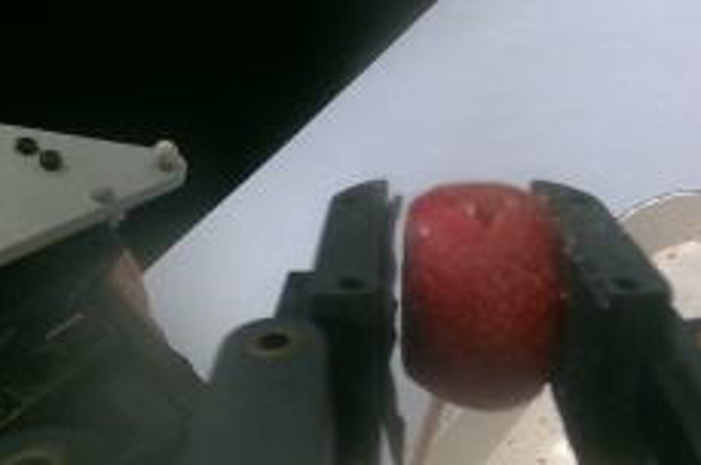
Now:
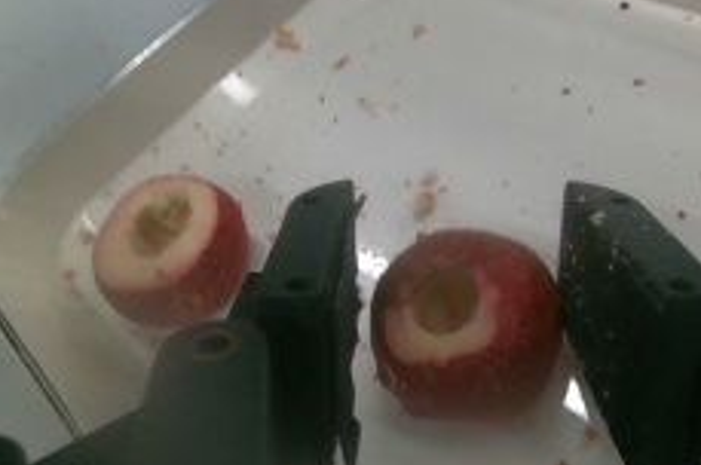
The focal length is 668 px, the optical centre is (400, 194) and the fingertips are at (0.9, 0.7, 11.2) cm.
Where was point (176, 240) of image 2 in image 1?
out of view
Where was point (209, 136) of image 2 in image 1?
[555, 431]
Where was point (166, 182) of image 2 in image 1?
out of view
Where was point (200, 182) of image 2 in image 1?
out of view
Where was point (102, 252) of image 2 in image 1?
out of view
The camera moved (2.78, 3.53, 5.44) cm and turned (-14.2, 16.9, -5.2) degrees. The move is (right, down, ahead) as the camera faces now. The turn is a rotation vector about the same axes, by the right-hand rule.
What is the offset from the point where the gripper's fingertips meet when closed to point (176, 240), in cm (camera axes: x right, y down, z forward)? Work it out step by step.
Match in image 1: out of view, so can't triangulate
Estimated depth ≈ 12.6 cm
Right of the camera = (x - centre x) × depth / focal length = (176 - 400) × 12.6 / 668 = -4.2 cm
Down from the camera = (y - centre y) × depth / focal length = (240 - 194) × 12.6 / 668 = 0.9 cm
Offset = (right, down, depth) - fingertips = (-4.2, 0.9, 12.6) - (0.9, 0.7, 11.2) = (-5.1, 0.2, 1.4) cm
Is that point where the fingertips would close? no
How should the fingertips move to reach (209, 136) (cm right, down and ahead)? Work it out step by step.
Match in image 1: (555, 431)
Lens distortion: small
With the camera's turn undone = (555, 431) rotated by (14.2, -16.9, 5.2) degrees = (338, 256)
Shift in x = 338 - 209 = 129 px
Pixels from centre = 338 - 400 = -62 px
Depth = (focal length × move right - pixels from centre × move ahead) / shift = (668 × 2.78 - (-62) × 5.44) / 129 = (1857.04 - (-337.28)) / 129 = 2194.32 / 129 = 17.0 cm
Right of the camera = (x - centre x) × depth / focal length = (209 - 400) × 17.0 / 668 = -4.9 cm
Down from the camera = (y - centre y) × depth / focal length = (136 - 194) × 17.0 / 668 = -1.5 cm
Offset = (right, down, depth) - fingertips = (-4.9, -1.5, 17.0) - (0.9, 0.7, 11.2) = (-5.8, -2.2, 5.8) cm
Is that point where the fingertips would close? no
